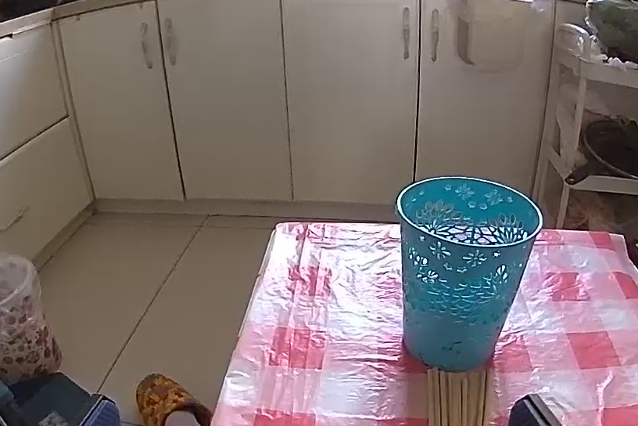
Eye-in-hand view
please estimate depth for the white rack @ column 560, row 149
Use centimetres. 119.3 cm
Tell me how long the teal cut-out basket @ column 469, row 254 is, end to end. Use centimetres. 19.3 cm
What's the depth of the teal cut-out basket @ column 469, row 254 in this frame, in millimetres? 377 mm
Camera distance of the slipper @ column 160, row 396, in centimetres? 90.9 cm
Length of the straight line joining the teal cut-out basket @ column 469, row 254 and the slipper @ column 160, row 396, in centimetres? 73.7 cm
